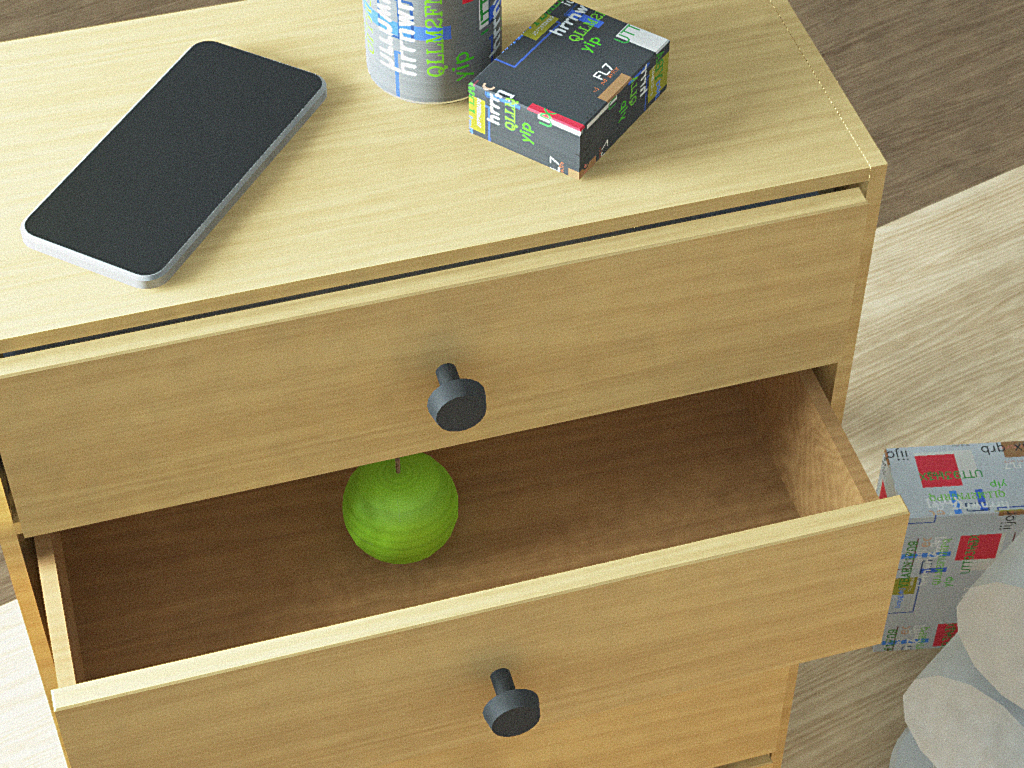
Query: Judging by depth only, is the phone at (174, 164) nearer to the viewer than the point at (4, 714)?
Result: yes
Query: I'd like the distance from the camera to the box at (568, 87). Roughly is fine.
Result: about 95 cm
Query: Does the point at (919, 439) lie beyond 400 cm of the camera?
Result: no
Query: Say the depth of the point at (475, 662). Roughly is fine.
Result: about 98 cm
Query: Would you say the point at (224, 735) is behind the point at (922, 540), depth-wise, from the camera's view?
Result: no
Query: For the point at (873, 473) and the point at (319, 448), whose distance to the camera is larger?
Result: the point at (873, 473)
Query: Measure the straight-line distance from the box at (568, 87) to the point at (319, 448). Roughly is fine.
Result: about 21 cm
